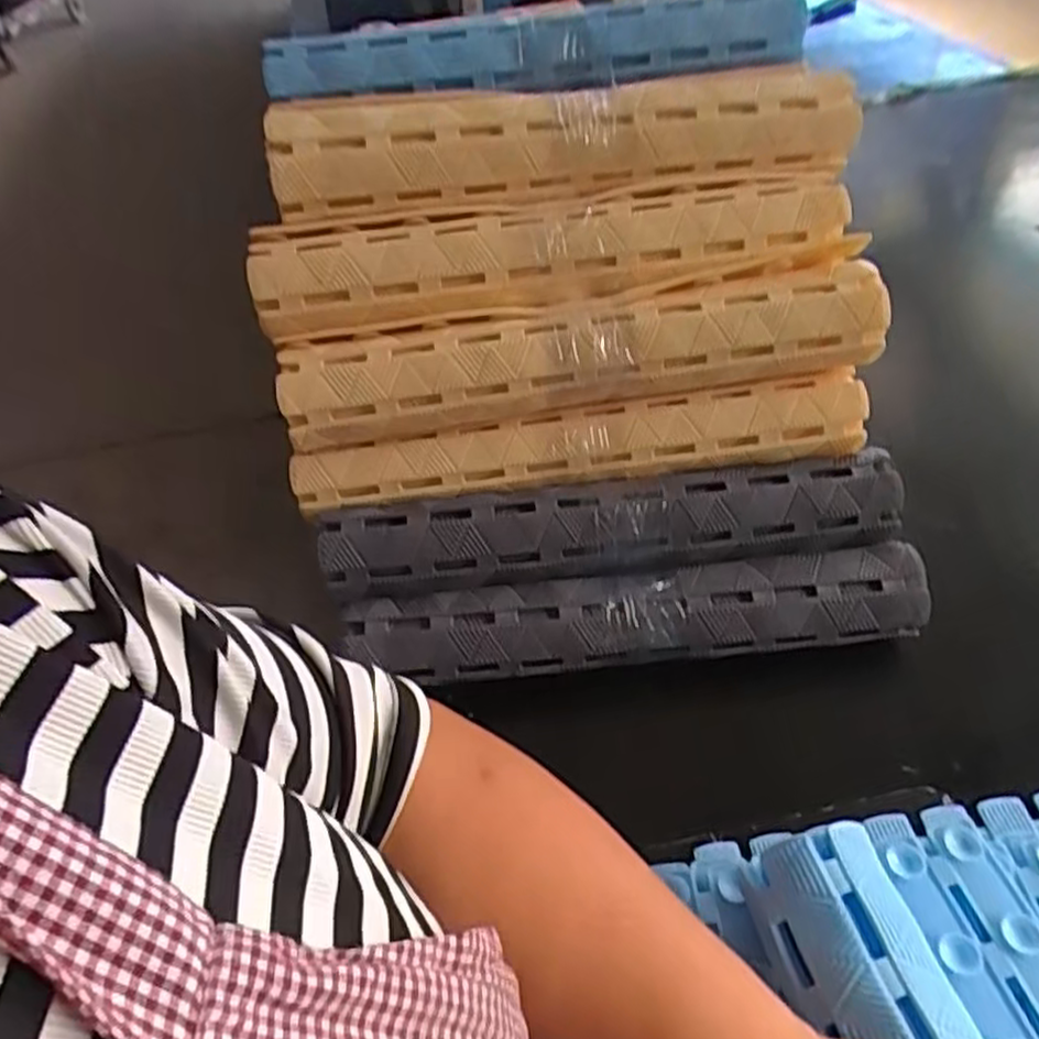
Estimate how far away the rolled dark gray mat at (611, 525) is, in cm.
54.8
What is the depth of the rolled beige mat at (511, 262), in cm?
52.3
